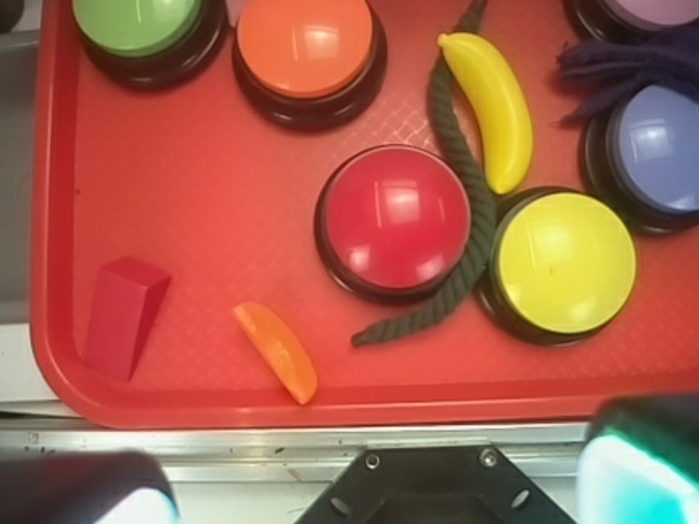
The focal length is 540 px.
From end to end, how long is the toy?
8.4 cm
How much is the width of the toy?
2.8 cm
From the camera, how far is the toy?
28.2 cm
